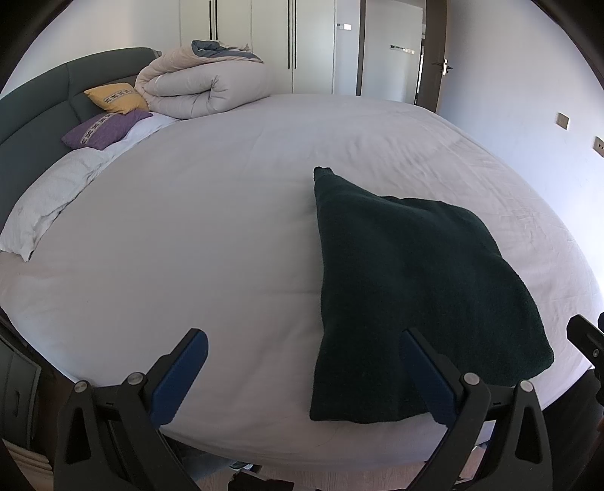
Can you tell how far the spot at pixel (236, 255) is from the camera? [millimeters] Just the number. 269
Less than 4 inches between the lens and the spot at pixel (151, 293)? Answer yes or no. no
